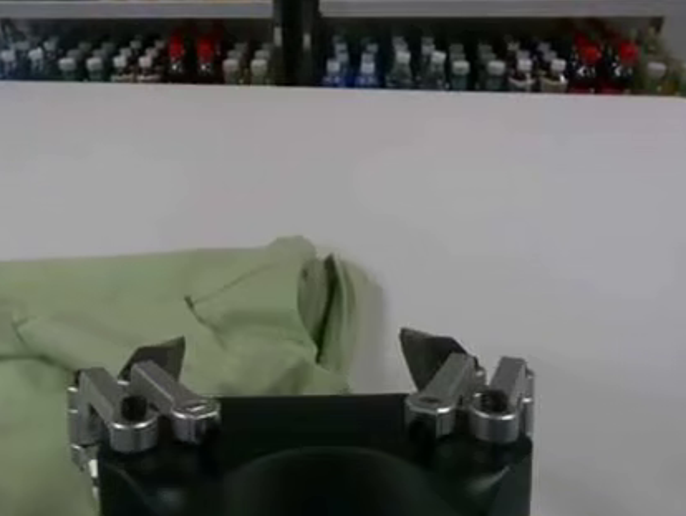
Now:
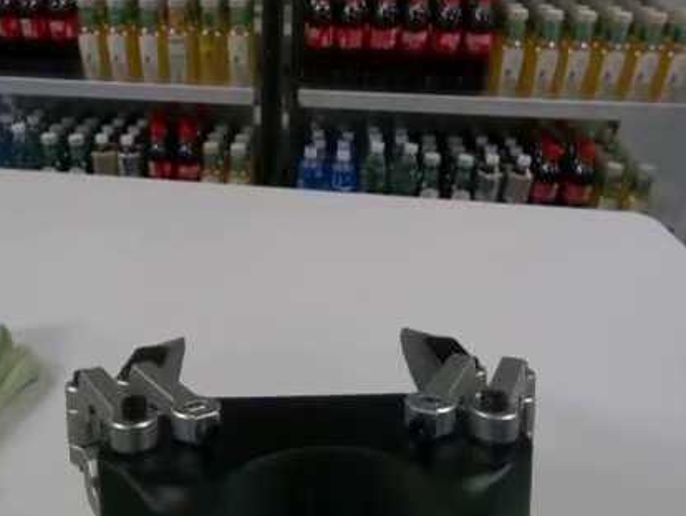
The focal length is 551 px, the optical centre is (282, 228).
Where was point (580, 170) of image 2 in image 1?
[619, 72]
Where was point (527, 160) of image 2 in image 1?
[562, 64]
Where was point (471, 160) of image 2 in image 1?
[502, 67]
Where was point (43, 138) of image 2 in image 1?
[61, 64]
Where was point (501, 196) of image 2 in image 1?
hidden
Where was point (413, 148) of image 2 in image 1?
[440, 57]
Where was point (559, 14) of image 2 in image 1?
out of view
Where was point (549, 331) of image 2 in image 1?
[586, 212]
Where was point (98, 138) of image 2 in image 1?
[116, 61]
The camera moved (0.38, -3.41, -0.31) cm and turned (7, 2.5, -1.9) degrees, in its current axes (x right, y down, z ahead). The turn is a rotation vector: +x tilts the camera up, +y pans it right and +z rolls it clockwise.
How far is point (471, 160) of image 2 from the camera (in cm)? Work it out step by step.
Match in image 1: (502, 67)
Lens distortion: small
Corrected for the turn = (502, 67) rotated by (-7, -2.5, 1.9) degrees = (473, 146)
Parallax in y = 146 - 160 = -14 px
Pixels from centre = 146 - 228 = -82 px
Depth = (focal length * move down - pixels from centre * move ahead) / parallax = (551 * (-3.41) - (-82) * (-0.31)) / (-14) = (-1878.91 - 25.42) / (-14) = -1904.33 / (-14) = 136.0 cm
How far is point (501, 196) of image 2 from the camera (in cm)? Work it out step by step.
Match in image 1: hidden, so can't triangulate
Depth ~ 137.9 cm
